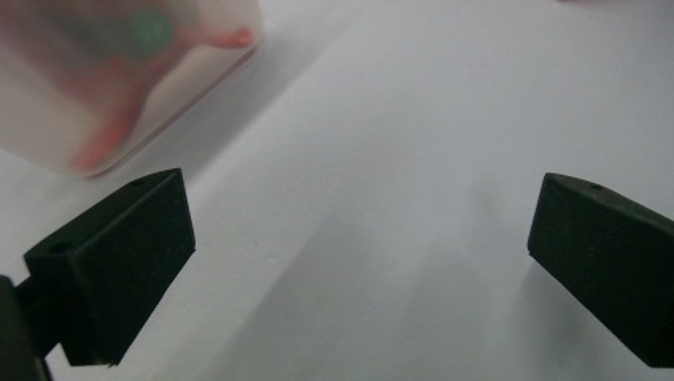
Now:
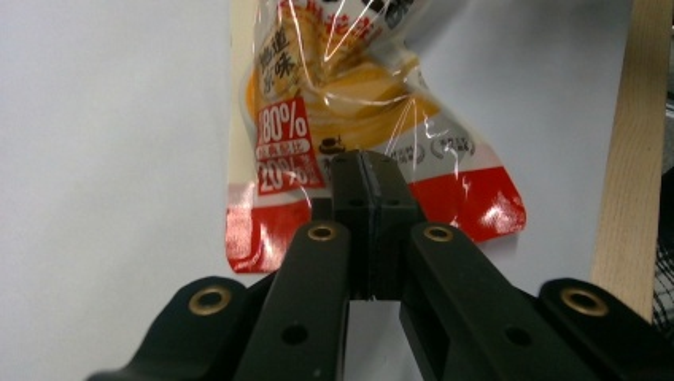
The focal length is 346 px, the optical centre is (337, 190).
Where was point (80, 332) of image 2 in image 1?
[459, 29]
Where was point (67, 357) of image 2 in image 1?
[455, 37]
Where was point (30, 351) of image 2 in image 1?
[435, 35]
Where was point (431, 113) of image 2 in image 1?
out of view
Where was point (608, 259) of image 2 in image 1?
out of view
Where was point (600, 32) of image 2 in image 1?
out of view
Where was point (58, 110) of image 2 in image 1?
out of view
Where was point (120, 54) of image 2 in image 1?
out of view
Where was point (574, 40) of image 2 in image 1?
out of view
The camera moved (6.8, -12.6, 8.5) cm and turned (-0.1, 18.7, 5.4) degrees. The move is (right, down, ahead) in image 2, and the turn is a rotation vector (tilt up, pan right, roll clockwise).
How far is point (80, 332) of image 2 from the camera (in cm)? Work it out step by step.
In image 1: (459, 29)
Lens distortion: small
With the camera's turn undone = (459, 29) rotated by (0.1, -18.7, -5.4) degrees = (327, 31)
Shift in y = 31 − 332 = -301 px
Pixels from centre = 31 − 190 = -159 px
Depth = (focal length × move down − pixels from centre × move ahead) ÷ shift = (346 × (-12.6) − (-159) × 8.5) ÷ (-301) = (-4359.6 − (-1351.5)) ÷ (-301) = -3008.1 ÷ (-301) = 10.0 cm
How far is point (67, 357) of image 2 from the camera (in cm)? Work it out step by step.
In image 1: (455, 37)
Lens distortion: small
With the camera's turn undone = (455, 37) rotated by (0.1, -18.7, -5.4) degrees = (324, 39)
Shift in y = 39 − 357 = -318 px
Pixels from centre = 39 − 190 = -151 px
Depth = (focal length × move down − pixels from centre × move ahead) ÷ shift = (346 × (-12.6) − (-151) × 8.5) ÷ (-318) = (-4359.6 − (-1283.5)) ÷ (-318) = -3076.1 ÷ (-318) = 9.7 cm
